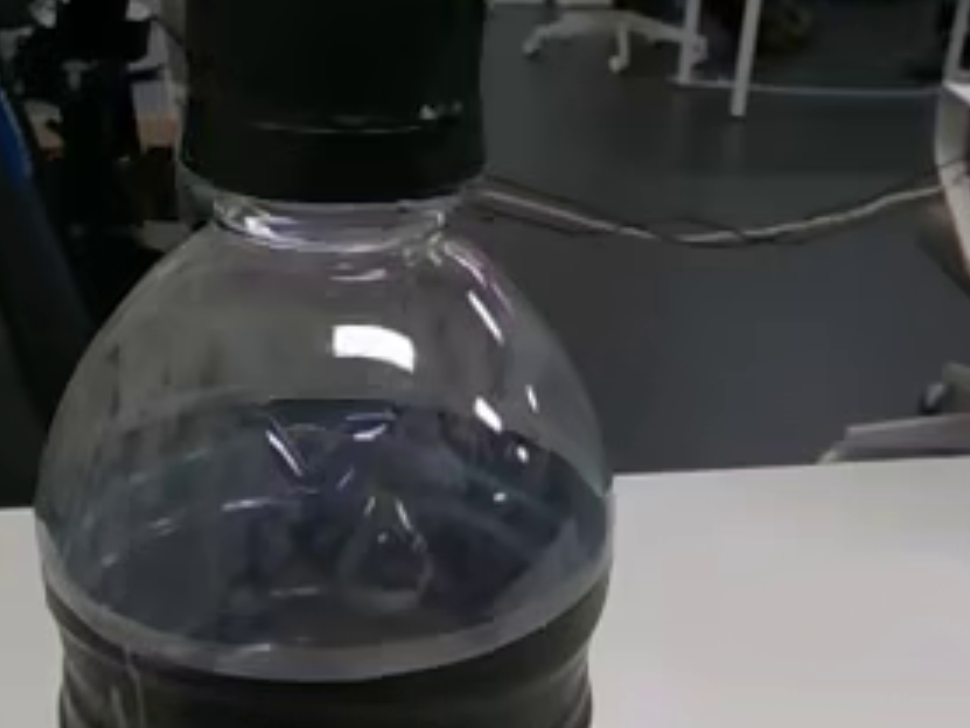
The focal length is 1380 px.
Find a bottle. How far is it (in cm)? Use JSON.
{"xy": [323, 565], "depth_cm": 13.6}
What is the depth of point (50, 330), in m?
0.648
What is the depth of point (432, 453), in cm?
13.8
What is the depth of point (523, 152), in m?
4.174
